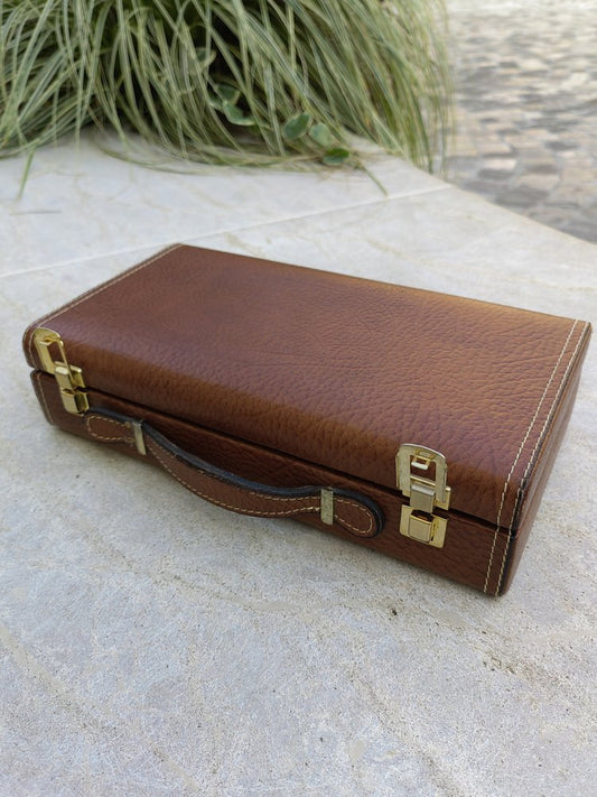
Give me the depth of the leather strap loop. Use m. Roughly is fine. Leave out the unit.
0.50
Camera distance of pixel (362, 680) in m? Roughly is fine. Leave out the unit.
0.46
Give me the depth of the brown leather case. Use m. Roughly is fine. Leave out the unit.
0.49
the camera and the gold latch at pixel (422, 493) less than 1 m apart?
yes
i need the depth for pixel (239, 431)
Use m. Roughly is fine. Leave out the unit.
0.50
How far into the scene is pixel (92, 359), counting from the camera in m? Roughly is fine. Leave out the unit.
0.54
